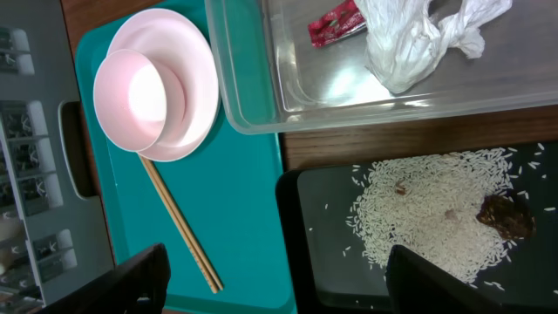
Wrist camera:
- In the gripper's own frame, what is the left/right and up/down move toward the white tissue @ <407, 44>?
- Translate 9.9cm right and 5.9cm up.
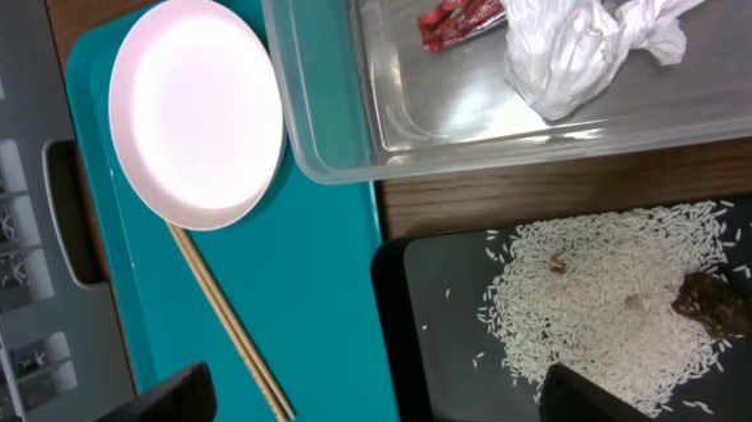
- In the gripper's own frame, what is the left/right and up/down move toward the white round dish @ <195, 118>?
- Translate 16.0cm left and 0.8cm up.
